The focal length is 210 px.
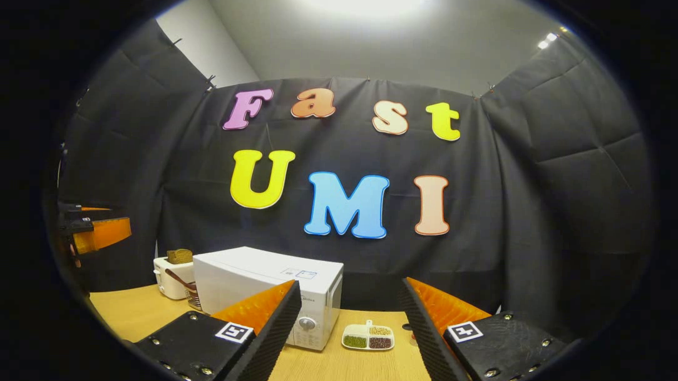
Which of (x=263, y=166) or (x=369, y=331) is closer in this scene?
(x=369, y=331)

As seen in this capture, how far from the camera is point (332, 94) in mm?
1017

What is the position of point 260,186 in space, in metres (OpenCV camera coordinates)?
(-0.376, -0.023, 0.905)

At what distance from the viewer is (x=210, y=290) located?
15.91 inches

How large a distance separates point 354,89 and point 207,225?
1.154 metres

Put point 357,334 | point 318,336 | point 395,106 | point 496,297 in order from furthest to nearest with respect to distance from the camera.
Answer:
point 395,106 > point 496,297 > point 357,334 > point 318,336

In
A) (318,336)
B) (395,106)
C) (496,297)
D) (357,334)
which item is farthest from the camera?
(395,106)

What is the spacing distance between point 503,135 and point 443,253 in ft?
2.142

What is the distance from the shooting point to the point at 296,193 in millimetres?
877

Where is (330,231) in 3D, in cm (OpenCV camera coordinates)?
(-3.7, 19.4, 81.3)

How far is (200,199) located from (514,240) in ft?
4.778

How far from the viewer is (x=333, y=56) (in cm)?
182.3

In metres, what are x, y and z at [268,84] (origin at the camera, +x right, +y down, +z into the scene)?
(-0.488, -0.821, 1.125)

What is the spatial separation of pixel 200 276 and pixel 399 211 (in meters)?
0.763

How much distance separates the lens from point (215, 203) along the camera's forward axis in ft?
2.950

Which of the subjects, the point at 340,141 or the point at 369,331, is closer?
the point at 369,331

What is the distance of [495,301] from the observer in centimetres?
55.9

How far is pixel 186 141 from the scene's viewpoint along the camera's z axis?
3.193 ft

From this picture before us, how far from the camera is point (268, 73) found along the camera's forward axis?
221.3 cm

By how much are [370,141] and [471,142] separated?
1.631ft

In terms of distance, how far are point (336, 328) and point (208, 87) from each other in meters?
2.291

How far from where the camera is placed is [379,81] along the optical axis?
1.023 meters

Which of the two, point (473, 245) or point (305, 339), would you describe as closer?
point (305, 339)
